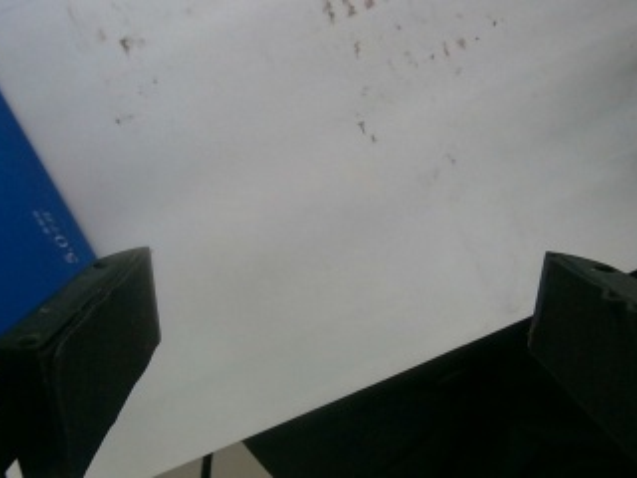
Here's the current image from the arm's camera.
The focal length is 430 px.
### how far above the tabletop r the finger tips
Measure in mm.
roughly 158mm

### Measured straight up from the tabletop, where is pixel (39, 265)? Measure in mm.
roughly 54mm

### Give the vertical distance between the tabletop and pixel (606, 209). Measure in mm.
roughly 0mm

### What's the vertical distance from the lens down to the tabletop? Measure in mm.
roughly 266mm

